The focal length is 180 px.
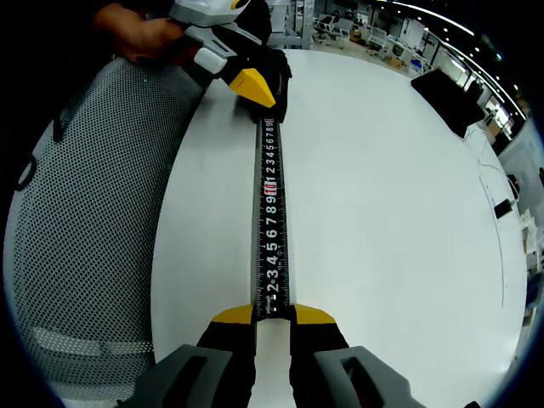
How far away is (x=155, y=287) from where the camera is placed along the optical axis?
0.407ft

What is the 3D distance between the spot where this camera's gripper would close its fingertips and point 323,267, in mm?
42

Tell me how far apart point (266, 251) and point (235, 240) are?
0.035m

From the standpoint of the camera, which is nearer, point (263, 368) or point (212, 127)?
point (263, 368)

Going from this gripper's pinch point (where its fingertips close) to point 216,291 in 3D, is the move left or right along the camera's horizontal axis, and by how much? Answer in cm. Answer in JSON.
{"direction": "left", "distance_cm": 4.9}

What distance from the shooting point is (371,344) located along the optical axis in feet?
0.349

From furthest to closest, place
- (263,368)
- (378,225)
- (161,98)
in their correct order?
(161,98) > (378,225) > (263,368)

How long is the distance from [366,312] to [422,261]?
8.4 centimetres

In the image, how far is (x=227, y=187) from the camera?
0.531 feet

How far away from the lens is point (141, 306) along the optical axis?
0.126 metres

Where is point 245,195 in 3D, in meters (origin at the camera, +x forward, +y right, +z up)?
(0.159, -0.025, 0.018)

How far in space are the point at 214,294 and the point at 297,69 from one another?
1.299 feet

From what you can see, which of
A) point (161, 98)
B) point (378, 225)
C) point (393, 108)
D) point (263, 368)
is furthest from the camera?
point (393, 108)

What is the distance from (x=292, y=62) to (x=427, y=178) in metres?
0.354

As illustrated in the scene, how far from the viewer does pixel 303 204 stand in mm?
155

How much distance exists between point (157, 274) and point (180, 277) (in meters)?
0.025

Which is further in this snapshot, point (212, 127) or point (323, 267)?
point (212, 127)

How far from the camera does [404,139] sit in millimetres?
198

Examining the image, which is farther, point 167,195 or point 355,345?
point 167,195

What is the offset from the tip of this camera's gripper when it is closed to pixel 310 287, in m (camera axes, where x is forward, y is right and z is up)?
(0.003, 0.024, 0.006)

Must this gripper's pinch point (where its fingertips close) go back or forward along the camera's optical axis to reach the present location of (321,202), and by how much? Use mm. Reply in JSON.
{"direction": "forward", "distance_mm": 30}

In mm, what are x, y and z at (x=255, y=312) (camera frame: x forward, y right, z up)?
(97, -11, -58)

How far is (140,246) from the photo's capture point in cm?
15.0

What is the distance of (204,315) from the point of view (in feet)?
0.387

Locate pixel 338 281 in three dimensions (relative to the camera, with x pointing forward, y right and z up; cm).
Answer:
(12.9, 5.1, -5.3)

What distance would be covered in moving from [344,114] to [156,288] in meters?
0.300

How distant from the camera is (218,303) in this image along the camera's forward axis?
0.402 ft
